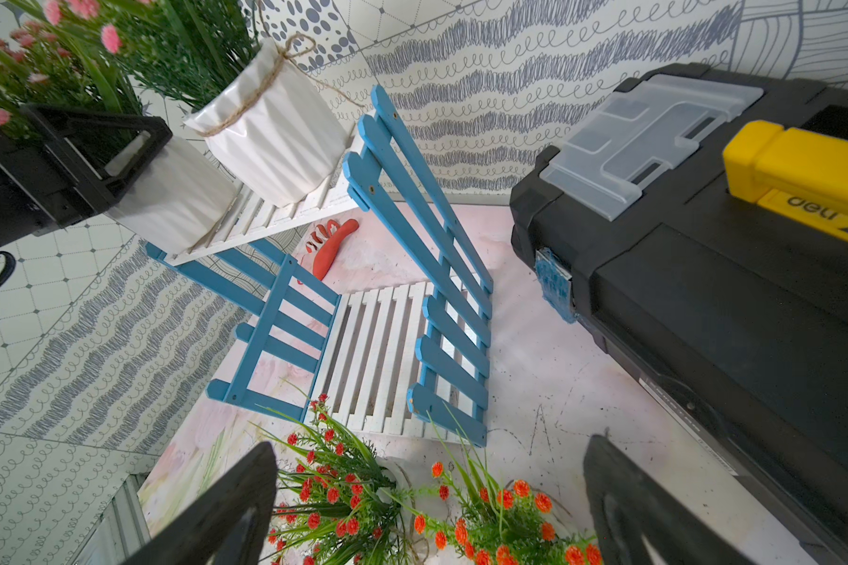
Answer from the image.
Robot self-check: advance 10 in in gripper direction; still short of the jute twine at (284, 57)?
no
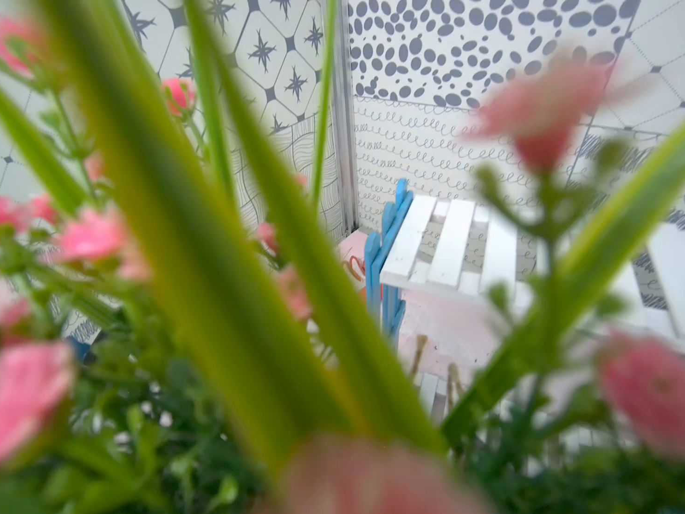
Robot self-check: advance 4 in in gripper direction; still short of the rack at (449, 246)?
yes
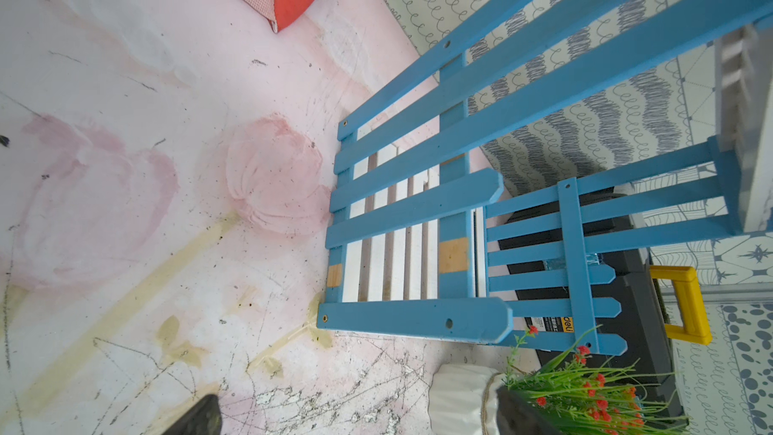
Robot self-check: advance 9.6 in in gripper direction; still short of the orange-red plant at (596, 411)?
no
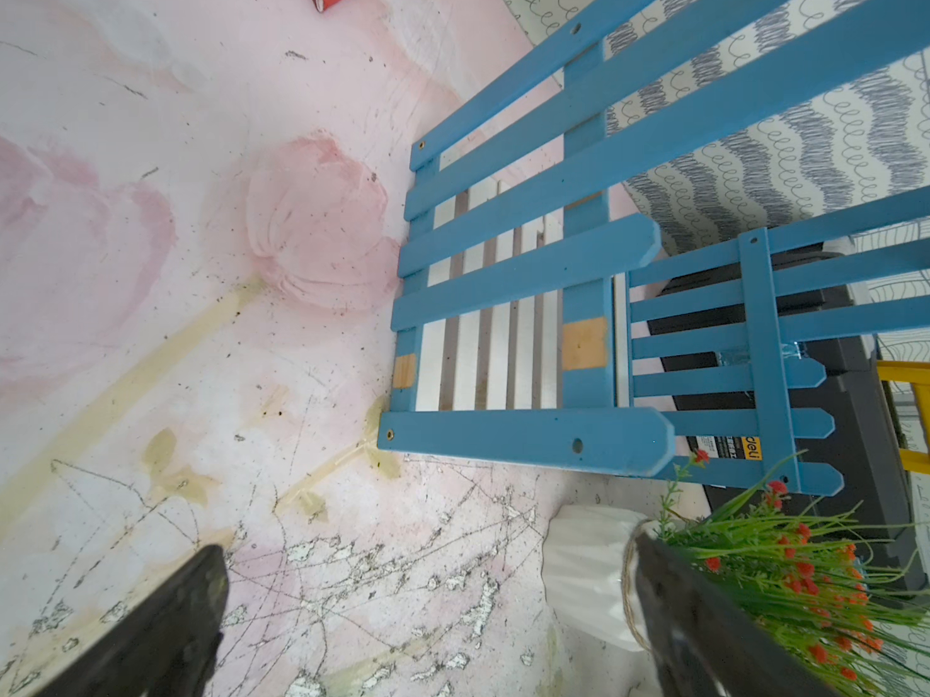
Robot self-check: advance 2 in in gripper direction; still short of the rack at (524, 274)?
yes
